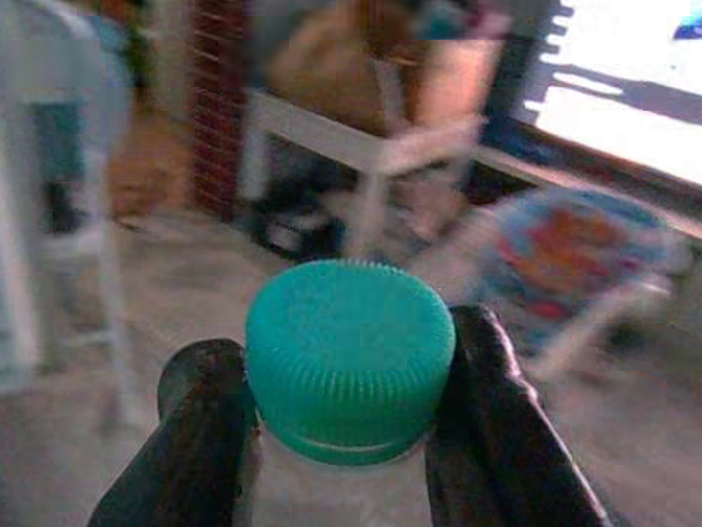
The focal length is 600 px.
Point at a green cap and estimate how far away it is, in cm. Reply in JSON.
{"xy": [351, 355], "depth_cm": 7.6}
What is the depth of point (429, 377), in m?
0.07
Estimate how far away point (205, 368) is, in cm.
8.5
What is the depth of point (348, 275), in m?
0.09
